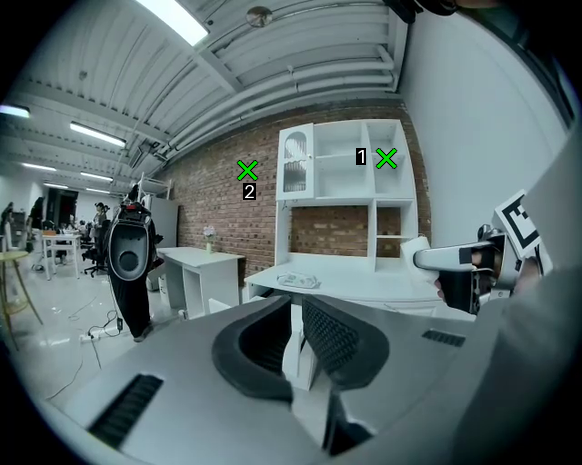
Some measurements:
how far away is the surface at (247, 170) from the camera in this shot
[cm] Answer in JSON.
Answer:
{"value_cm": 154}
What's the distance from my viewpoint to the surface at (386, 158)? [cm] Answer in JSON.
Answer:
{"value_cm": 83}
